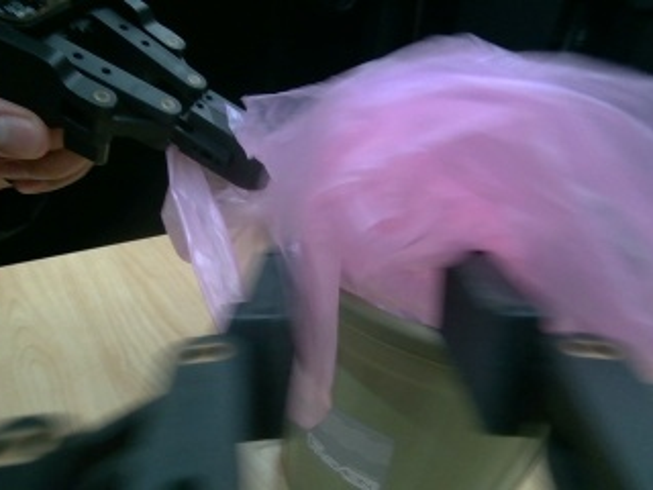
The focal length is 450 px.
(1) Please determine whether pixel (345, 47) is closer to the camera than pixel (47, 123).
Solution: no
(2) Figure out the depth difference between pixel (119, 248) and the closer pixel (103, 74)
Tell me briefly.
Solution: Estimated 15.2 inches.
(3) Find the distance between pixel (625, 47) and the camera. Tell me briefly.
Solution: 60.9 inches, roughly.
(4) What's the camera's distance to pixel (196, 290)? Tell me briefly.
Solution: 19.3 inches.
